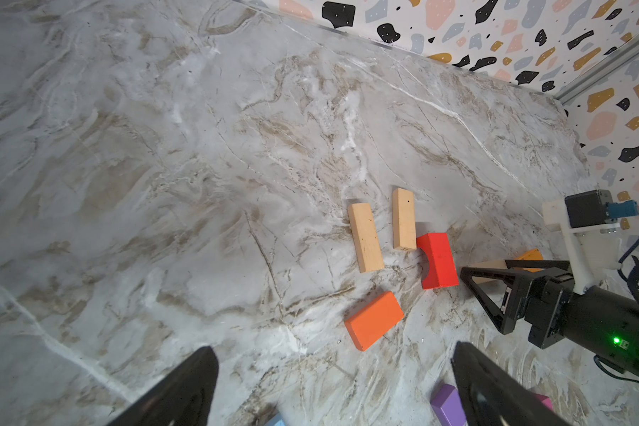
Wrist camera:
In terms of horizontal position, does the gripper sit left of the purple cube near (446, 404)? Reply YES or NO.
YES.
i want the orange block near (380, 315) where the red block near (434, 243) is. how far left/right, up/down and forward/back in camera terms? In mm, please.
Right by 72 millimetres, up by 68 millimetres and forward by 38 millimetres.
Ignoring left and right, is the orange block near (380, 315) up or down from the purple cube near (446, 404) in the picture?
Up.
